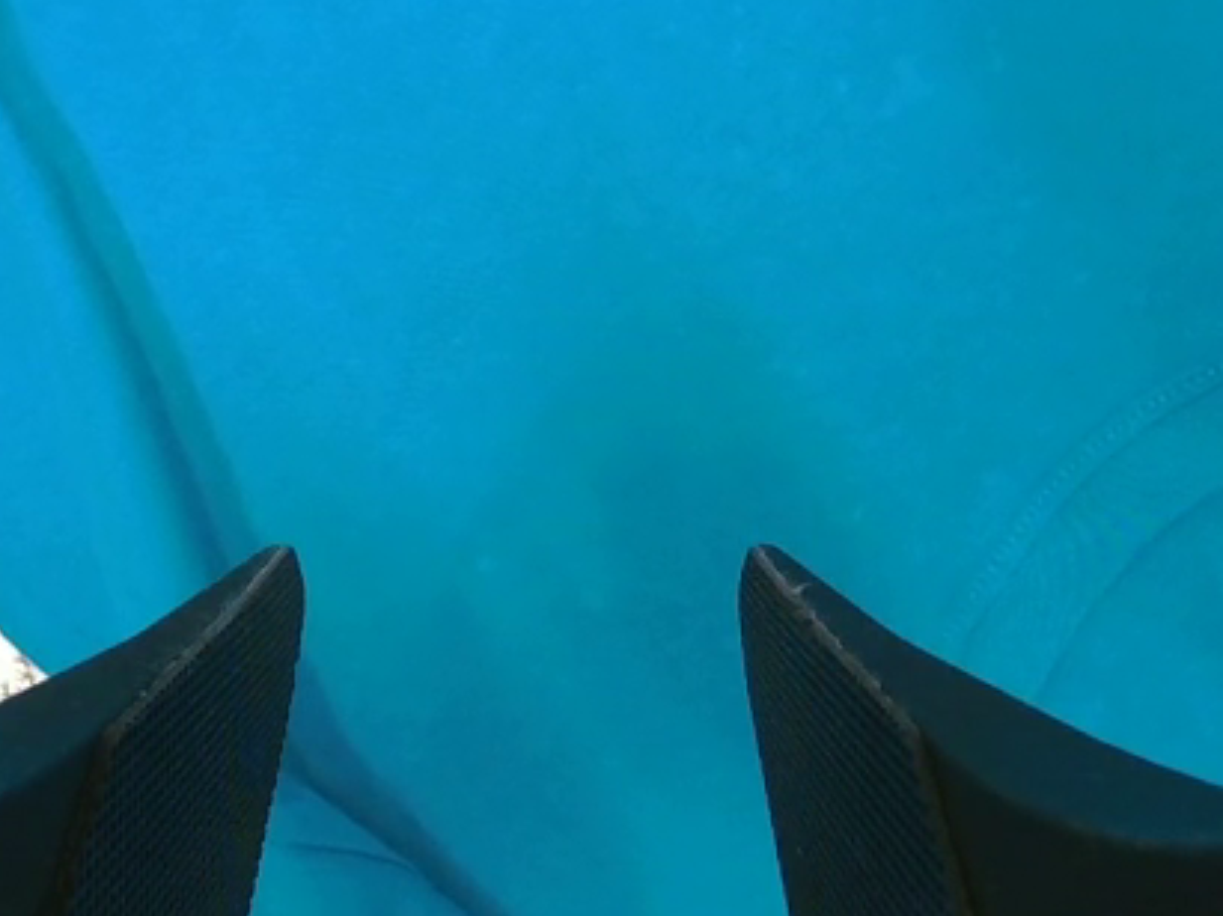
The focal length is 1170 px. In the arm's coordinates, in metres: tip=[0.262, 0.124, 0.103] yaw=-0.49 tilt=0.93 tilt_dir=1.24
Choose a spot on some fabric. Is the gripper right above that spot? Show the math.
Fabric: at (516, 159)
Spot straight below the gripper: (615, 534)
Offset right in the image ≈ -0.020 m
Offset up in the image ≈ 0.078 m
Image right, in the arm's axes = (cos(yaw), sin(yaw)) = (cos(-0.49), sin(-0.49)) = (0.882, -0.471)
Image up, in the arm's axes = (-sin(yaw), cos(yaw)) = (0.471, 0.882)
Move = offset right × image right + offset up × image up = -0.020 × (0.882, -0.471) + 0.078 × (0.471, 0.882) = (0.019, 0.078) m
New position = tip + move = (0.262, 0.124) + (0.019, 0.078) = (0.281, 0.202) m
Distance to move = √(0.019² + 0.078²) = 0.080 m
Lined up (within 0.02 m)? 0.080 ≥ 0.02, so no
